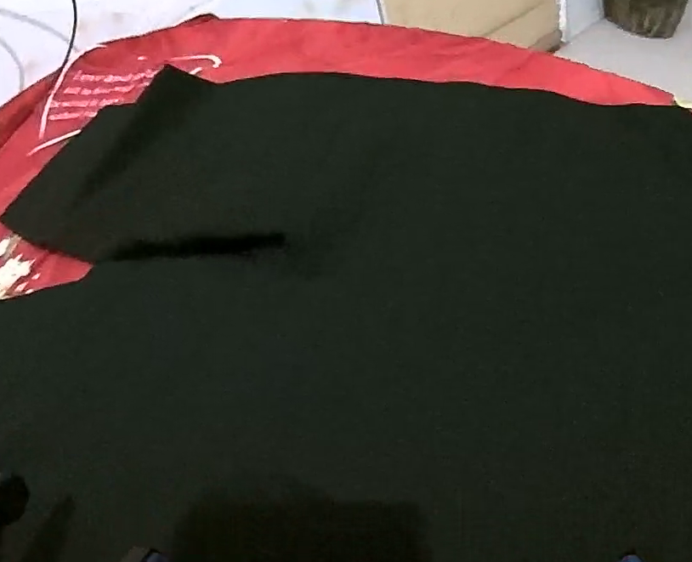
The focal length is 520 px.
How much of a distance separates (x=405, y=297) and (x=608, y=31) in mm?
1895

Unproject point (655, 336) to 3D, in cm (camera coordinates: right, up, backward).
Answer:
(12.2, -1.7, -18.1)

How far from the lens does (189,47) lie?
23.34 inches

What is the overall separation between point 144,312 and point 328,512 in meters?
0.155

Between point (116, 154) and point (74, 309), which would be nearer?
point (74, 309)

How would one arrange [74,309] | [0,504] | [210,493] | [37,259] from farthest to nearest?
1. [37,259]
2. [74,309]
3. [210,493]
4. [0,504]

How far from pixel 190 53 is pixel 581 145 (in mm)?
477

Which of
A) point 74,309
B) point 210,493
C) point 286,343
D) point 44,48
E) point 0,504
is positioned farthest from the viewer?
point 44,48

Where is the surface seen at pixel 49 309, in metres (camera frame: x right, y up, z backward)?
(-0.194, -0.008, -0.305)

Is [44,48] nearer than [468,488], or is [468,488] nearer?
[468,488]

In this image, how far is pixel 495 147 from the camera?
291 mm

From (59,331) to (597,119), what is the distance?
35.7 centimetres

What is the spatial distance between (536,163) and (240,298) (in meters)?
0.173

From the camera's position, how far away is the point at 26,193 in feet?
1.408

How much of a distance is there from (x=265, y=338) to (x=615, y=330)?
0.492 feet

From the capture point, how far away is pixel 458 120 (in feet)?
1.039

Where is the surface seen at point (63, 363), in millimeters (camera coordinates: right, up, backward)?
(-164, -39, -268)

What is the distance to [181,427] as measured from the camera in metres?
0.218

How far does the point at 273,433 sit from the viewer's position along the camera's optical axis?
0.667ft

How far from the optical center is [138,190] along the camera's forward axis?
1.148 ft

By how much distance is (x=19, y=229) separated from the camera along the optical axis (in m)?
0.393

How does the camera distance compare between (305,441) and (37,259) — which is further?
(37,259)

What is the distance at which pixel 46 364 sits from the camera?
273 millimetres
